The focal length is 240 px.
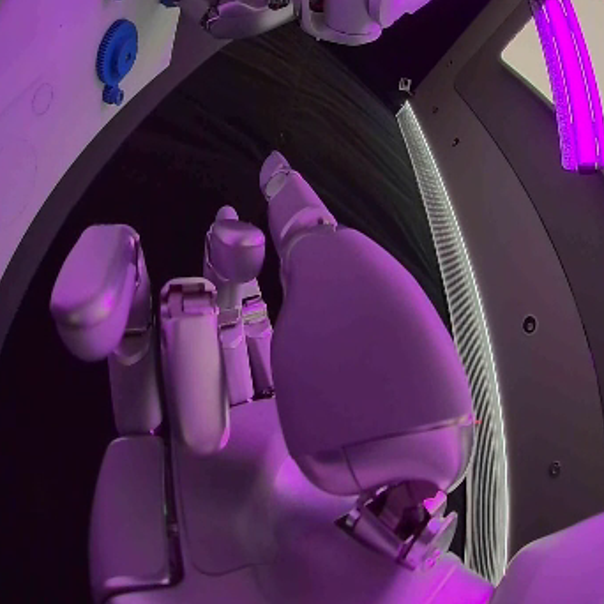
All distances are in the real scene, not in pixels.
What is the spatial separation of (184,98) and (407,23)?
8.576 feet

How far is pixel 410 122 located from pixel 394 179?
115.4 cm

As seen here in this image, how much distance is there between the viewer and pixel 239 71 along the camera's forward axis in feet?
3.304

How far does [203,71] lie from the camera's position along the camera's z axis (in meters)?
0.847

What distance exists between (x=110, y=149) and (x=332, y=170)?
1.098m

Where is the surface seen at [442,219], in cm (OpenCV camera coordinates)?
(109.3, -47.6, 161.6)

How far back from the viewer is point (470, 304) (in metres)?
1.281

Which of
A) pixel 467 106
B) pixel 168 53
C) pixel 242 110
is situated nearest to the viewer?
pixel 168 53

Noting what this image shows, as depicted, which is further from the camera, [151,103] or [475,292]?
[475,292]

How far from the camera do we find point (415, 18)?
1633 millimetres

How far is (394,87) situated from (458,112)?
1.084 metres

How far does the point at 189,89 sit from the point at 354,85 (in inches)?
74.68

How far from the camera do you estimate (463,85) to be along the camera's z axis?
1581 millimetres

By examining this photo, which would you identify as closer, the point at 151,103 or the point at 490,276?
the point at 151,103

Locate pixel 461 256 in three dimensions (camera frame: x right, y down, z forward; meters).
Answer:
(1.092, -0.213, 1.409)

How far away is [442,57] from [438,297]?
7.833 feet

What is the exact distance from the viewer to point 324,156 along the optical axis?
3.862 ft

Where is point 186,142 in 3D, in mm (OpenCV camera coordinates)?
(-413, -446, 703)

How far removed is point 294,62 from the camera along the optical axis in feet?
4.638

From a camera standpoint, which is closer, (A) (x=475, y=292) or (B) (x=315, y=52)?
(A) (x=475, y=292)

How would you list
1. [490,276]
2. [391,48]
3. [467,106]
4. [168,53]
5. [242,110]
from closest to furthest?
[168,53]
[242,110]
[490,276]
[467,106]
[391,48]

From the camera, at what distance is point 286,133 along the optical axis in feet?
3.459

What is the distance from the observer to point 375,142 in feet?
5.527
